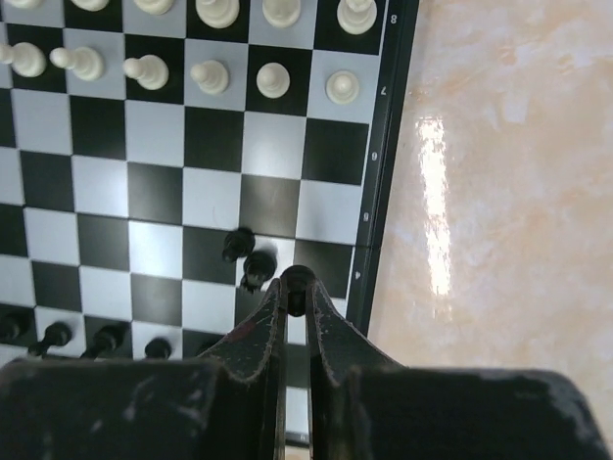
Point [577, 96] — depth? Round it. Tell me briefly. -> Around 19 cm.
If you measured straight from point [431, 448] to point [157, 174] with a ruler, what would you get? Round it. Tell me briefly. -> About 20 cm, straight-line.
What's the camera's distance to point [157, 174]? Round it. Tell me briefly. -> Roughly 21 cm.
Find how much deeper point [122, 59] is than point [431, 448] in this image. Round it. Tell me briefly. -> Estimated 16 cm.
